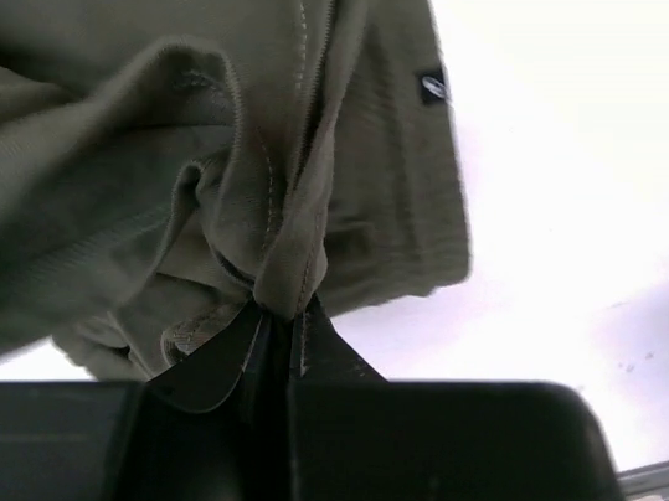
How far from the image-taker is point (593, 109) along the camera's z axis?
0.970ft

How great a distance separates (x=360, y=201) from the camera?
0.26 metres

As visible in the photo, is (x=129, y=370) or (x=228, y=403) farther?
(x=129, y=370)

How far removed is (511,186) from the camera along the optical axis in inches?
12.23

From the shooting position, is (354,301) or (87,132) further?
(354,301)

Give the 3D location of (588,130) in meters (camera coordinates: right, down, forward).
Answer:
(0.153, -0.072, 0.300)

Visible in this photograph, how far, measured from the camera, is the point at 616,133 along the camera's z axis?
0.30m

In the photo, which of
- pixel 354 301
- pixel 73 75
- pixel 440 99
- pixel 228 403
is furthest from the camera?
pixel 354 301

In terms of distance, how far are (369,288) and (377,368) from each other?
0.11m

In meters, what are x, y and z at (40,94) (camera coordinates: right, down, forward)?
(-0.126, -0.067, 0.200)

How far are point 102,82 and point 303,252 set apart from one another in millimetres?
145

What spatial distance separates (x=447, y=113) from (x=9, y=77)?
20.6cm

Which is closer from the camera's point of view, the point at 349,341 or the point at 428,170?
the point at 428,170

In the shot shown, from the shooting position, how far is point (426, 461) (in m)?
0.03

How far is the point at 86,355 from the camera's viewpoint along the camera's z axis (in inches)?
11.61

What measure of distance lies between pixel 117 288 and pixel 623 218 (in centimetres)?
30.7

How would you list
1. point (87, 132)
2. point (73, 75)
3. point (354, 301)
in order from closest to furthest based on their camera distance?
point (87, 132) < point (73, 75) < point (354, 301)

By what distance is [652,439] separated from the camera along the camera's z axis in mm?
394

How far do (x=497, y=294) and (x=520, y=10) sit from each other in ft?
0.58

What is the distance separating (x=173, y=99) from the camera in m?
0.20

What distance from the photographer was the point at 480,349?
355 millimetres

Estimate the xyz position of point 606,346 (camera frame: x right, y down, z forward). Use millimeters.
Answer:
(195, 69, 359)

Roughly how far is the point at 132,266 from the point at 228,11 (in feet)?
0.39
